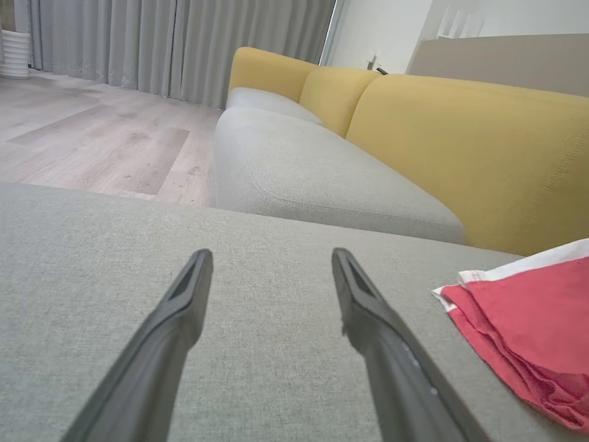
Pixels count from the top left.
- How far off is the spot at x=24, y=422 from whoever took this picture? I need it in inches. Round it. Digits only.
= 5
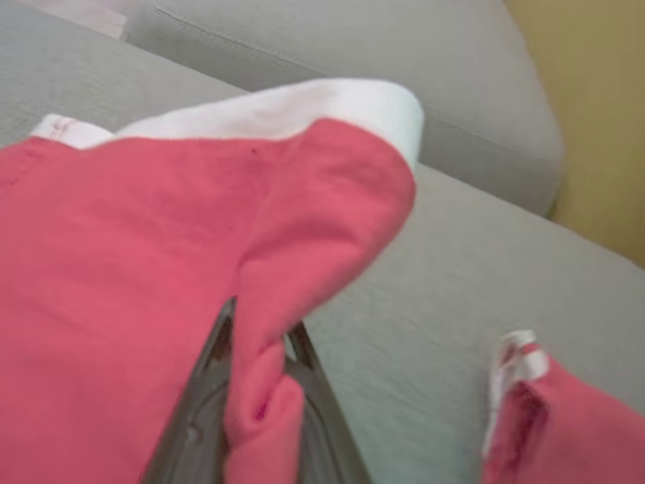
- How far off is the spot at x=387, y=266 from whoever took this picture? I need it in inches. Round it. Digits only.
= 9
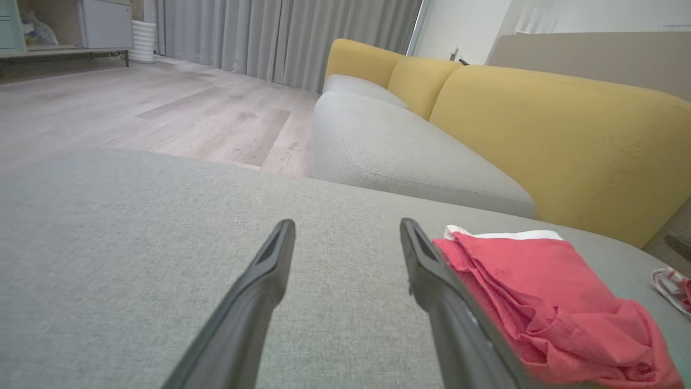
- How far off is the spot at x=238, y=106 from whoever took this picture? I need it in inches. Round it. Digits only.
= 78
